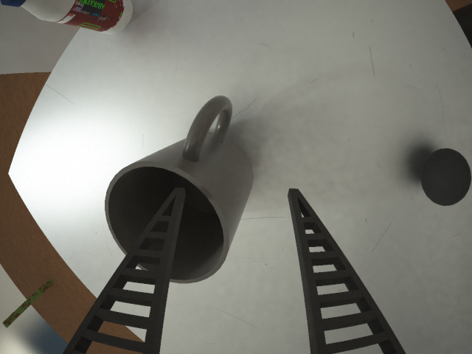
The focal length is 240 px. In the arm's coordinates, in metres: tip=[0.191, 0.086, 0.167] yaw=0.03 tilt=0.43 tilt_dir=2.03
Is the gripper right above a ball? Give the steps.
Ball: at (445, 177)
Spot straight below the gripper: (257, 150)
Error right in the image ~ 0.157 m
Error up in the image ~ 0.001 m
Image right, in the arm's axes = (cos(yaw), sin(yaw)) = (cos(0.03), sin(0.03)) = (1.000, 0.030)
Image up, in the arm's axes = (-sin(yaw), cos(yaw)) = (-0.030, 1.000)
Move = error right * image right + error up * image up = 0.157 * (1.000, 0.030) + 0.001 * (-0.030, 1.000) = (0.157, 0.006) m
Target = tip + move = (0.191, 0.086) + (0.157, 0.006) = (0.348, 0.092) m
Distance to move = sqrt(0.157**2 + 0.006**2) = 0.157 m
Lined up (within 0.02 m)? 0.157 >= 0.02, so no
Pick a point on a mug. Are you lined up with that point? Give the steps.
Mug: at (199, 217)
Spot straight below the gripper: (257, 150)
Error right in the image ~ -0.051 m
Error up in the image ~ -0.064 m
Image right, in the arm's axes = (cos(yaw), sin(yaw)) = (cos(0.03), sin(0.03)) = (1.000, 0.030)
Image up, in the arm's axes = (-sin(yaw), cos(yaw)) = (-0.030, 1.000)
Move = error right * image right + error up * image up = -0.051 * (1.000, 0.030) + (-0.064) * (-0.030, 1.000) = (-0.049, -0.066) m
Target = tip + move = (0.191, 0.086) + (-0.049, -0.066) = (0.142, 0.020) m
Distance to move = sqrt((-0.049)**2 + (-0.066)**2) = 0.082 m
Lined up (within 0.02 m)? 0.082 >= 0.02, so no
